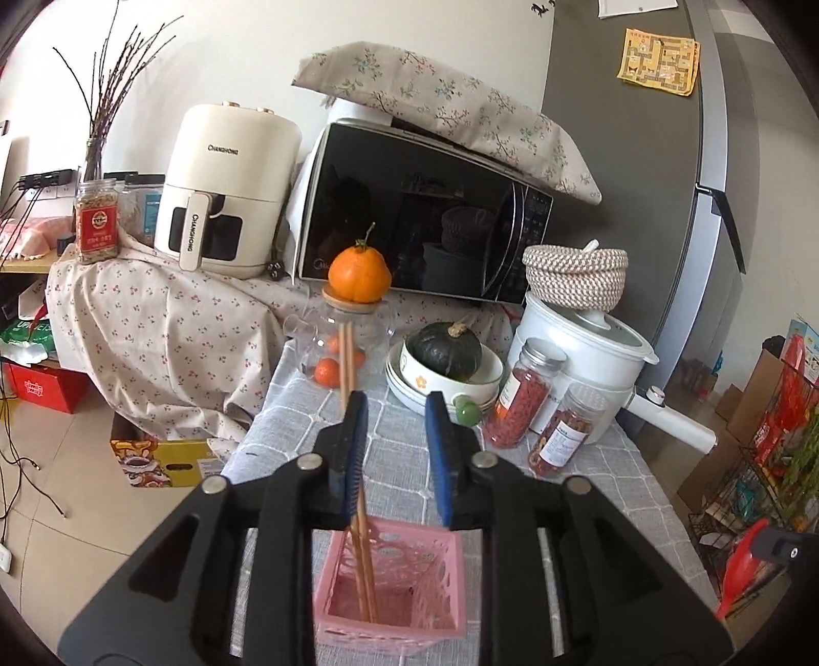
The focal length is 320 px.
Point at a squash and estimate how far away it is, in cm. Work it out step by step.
Pixel: (445, 348)
Opposite edges: (417, 332), (480, 363)
Apparent size = sqrt((480 - 417)^2 + (363 - 332)^2) = 70 px
Physical size: about 9.8 cm
Distance = focal length * physical size / apparent size = 320 * 9.8 / 70 = 44.8 cm
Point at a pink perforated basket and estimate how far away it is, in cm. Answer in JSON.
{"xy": [416, 560], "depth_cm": 16.8}
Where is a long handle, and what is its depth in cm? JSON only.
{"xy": [197, 209], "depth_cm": 36.0}
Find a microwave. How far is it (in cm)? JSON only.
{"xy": [456, 218], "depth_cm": 50.8}
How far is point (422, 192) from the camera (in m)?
0.47
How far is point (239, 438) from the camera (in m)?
0.48
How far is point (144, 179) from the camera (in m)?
0.42
